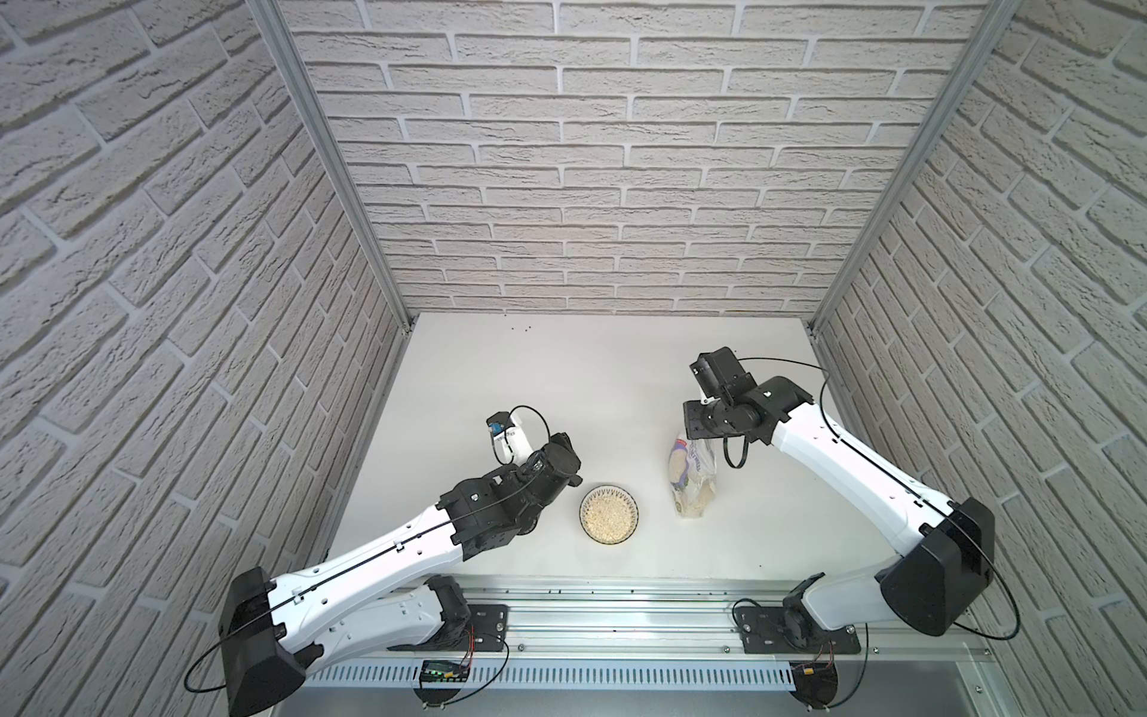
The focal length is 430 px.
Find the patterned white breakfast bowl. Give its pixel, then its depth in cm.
(609, 514), 82.7 cm
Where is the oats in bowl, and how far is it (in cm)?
(609, 515), 82.7 cm
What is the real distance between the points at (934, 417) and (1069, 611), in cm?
33.6
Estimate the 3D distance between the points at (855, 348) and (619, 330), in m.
0.608
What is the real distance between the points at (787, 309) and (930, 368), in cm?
42.8
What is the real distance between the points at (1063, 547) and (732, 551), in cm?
46.8
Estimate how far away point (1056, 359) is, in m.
0.619
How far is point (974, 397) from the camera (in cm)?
75.3
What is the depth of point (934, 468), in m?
0.844
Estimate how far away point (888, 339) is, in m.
0.976
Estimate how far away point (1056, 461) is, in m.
0.618
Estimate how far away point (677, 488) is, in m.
0.868
